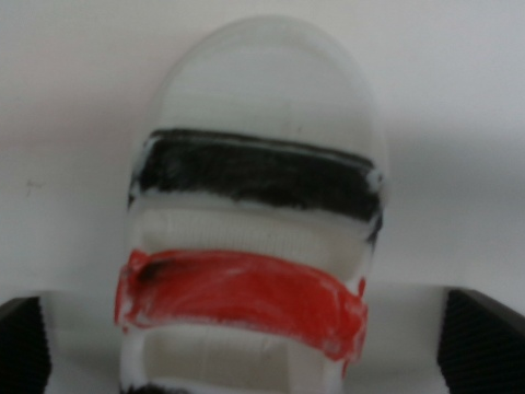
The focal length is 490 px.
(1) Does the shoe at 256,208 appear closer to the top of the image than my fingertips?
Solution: Yes.
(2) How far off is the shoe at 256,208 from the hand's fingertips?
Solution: Close to 0.044m.
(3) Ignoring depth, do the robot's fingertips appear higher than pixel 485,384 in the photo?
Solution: Yes.
